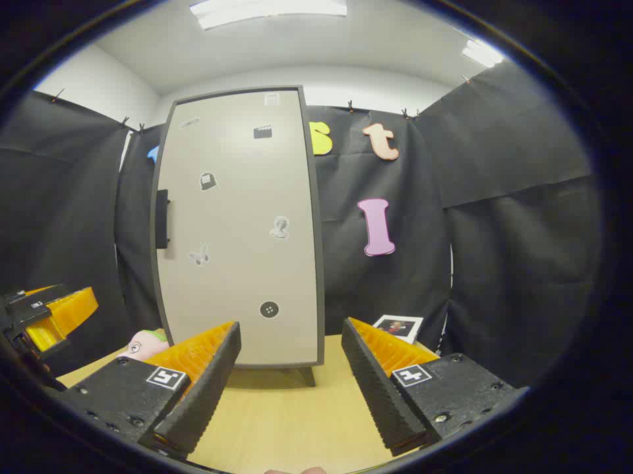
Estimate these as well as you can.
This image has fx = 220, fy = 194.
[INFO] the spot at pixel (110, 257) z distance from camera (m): 0.77
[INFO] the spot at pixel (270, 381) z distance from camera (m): 0.50
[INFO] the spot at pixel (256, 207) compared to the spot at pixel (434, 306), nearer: spot at pixel (256, 207)
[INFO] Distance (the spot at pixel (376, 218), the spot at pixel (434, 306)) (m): 0.65
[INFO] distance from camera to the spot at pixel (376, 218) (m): 1.01
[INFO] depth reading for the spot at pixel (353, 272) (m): 1.01
